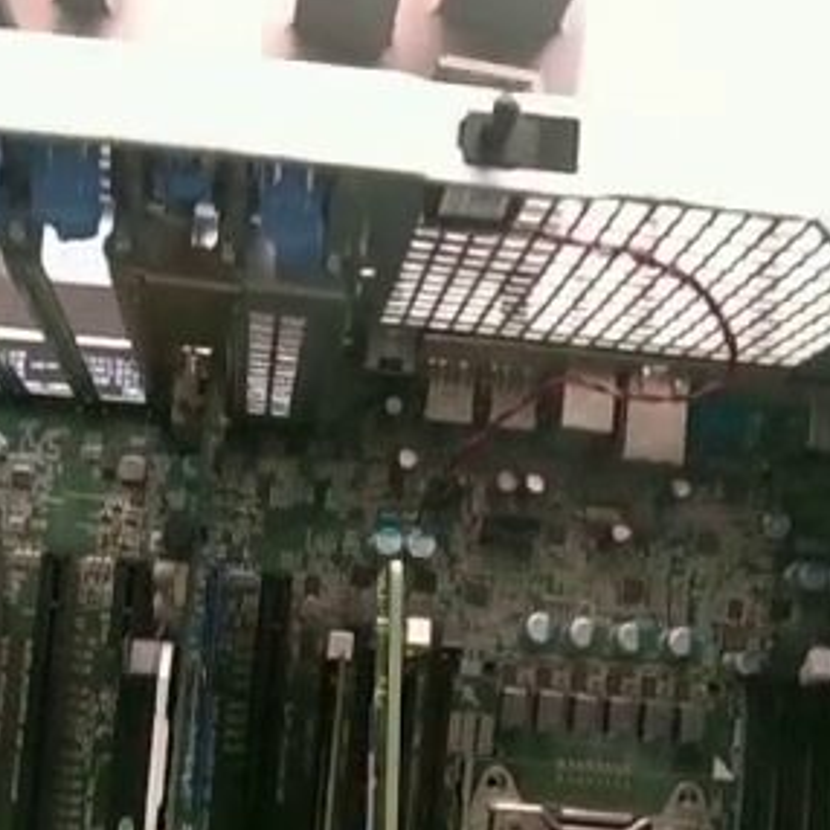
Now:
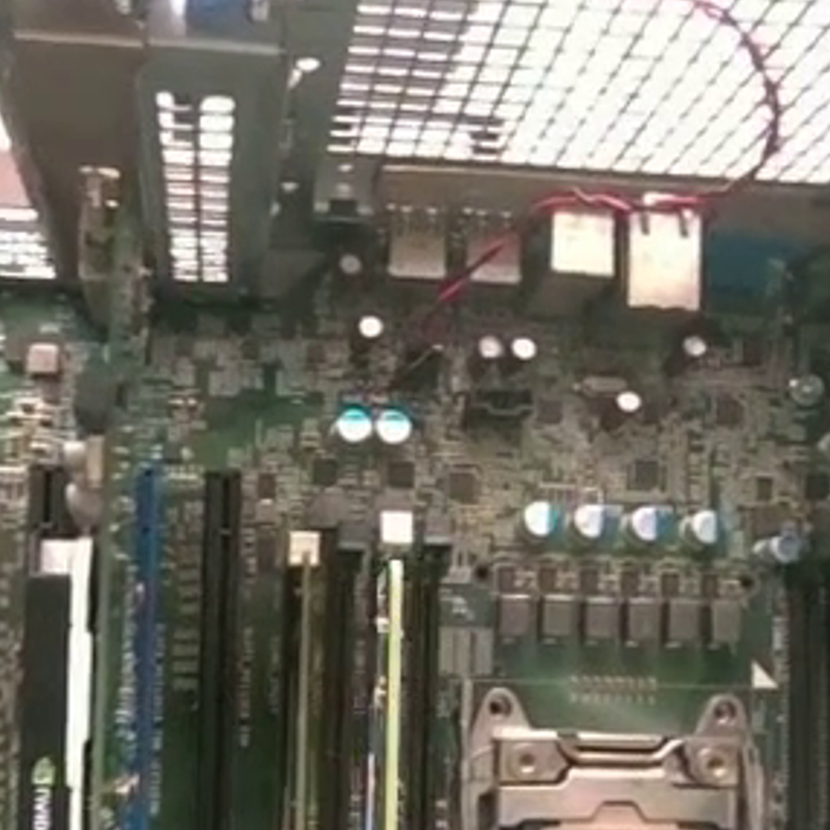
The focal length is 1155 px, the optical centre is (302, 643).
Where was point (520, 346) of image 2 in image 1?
[532, 481]
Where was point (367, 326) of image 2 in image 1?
[404, 457]
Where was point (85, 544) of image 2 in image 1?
[168, 646]
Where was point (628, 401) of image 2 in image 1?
[620, 533]
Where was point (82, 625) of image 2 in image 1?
[163, 712]
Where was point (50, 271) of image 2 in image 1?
[142, 396]
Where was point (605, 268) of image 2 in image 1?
[606, 427]
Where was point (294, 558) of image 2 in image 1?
[332, 653]
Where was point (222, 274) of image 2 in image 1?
[286, 412]
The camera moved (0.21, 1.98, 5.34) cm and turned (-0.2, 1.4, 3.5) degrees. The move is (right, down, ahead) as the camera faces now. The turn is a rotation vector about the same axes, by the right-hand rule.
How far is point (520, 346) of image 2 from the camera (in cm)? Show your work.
Match in image 1: (532, 481)
Lens distortion: small
Corrected for the turn = (532, 481) rotated by (0.2, -1.4, -3.5) degrees = (493, 465)
Parallax in y = 465 - 346 = 119 px
Pixels from centre = 465 - 643 = -178 px
Depth = (focal length * move down - pixels from centre * move ahead) / parallax = (1155 * 1.98 - (-178) * 5.34) / 119 = (2286.9 - (-950.52)) / 119 = 3237.42 / 119 = 27.2 cm
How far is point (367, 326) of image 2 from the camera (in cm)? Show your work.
Match in image 1: (404, 457)
Lens distortion: small
Corrected for the turn = (404, 457) rotated by (0.2, -1.4, -3.5) degrees = (364, 448)
Parallax in y = 448 - 326 = 122 px
Pixels from centre = 448 - 643 = -195 px
Depth = (focal length * move down - pixels from centre * move ahead) / parallax = (1155 * 1.98 - (-195) * 5.34) / 122 = (2286.9 - (-1041.3)) / 122 = 3328.2 / 122 = 27.3 cm
